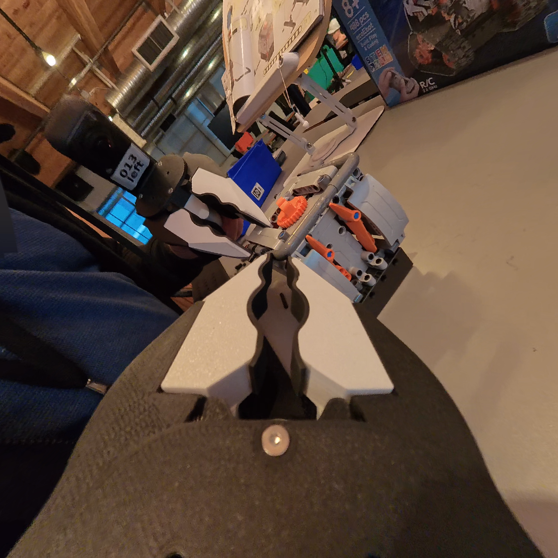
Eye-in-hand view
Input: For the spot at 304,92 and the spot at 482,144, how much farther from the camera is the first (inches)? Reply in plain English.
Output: Just about 106.7 in.
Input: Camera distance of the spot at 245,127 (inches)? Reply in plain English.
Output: Its depth is about 20.7 in.
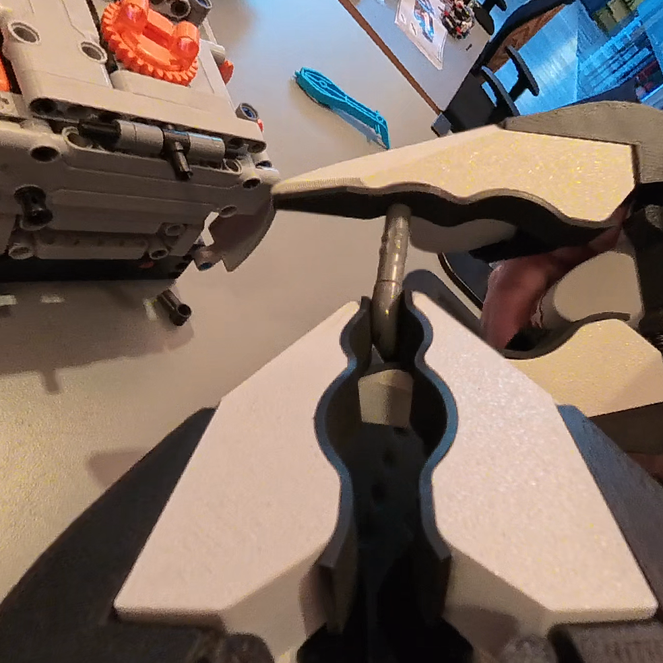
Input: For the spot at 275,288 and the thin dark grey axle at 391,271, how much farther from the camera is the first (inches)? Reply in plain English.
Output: Just about 7.0 in.
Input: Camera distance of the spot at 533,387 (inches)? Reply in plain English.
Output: Its depth is about 3.8 in.
